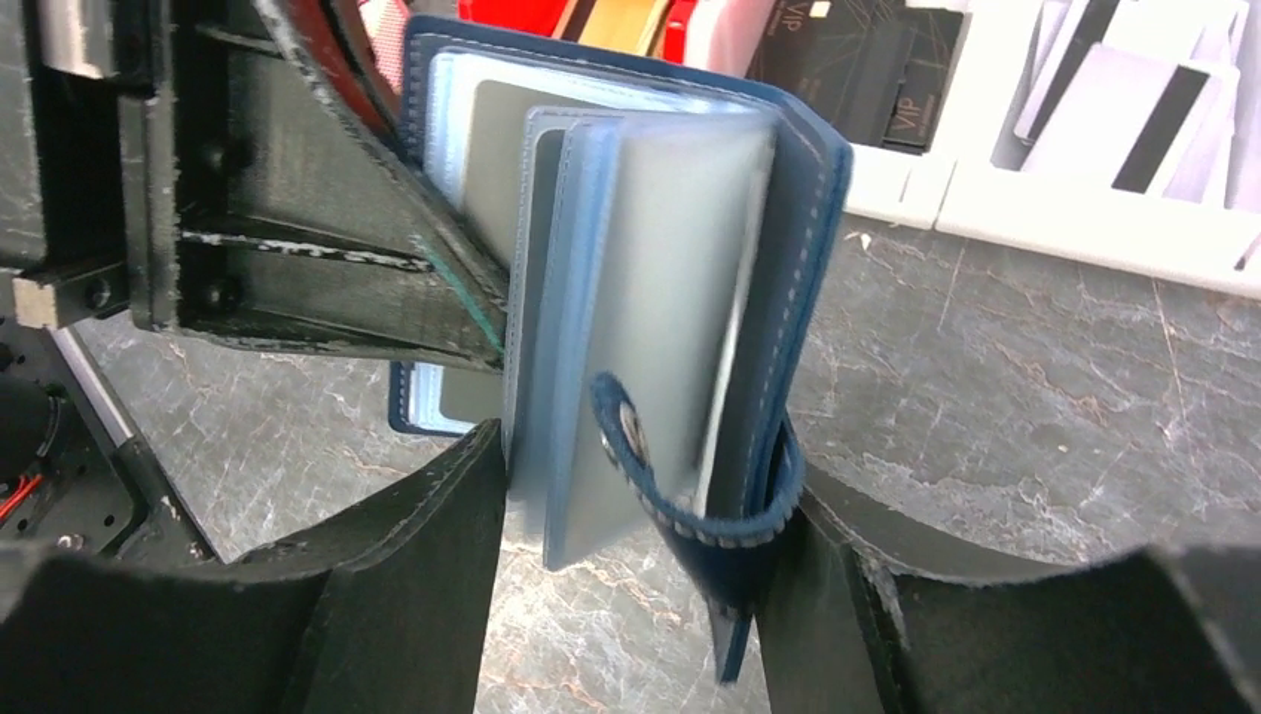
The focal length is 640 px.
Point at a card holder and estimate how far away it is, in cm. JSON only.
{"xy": [675, 335], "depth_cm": 11.9}
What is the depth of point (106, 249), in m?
0.127
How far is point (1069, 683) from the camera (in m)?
0.042
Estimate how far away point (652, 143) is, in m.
0.101
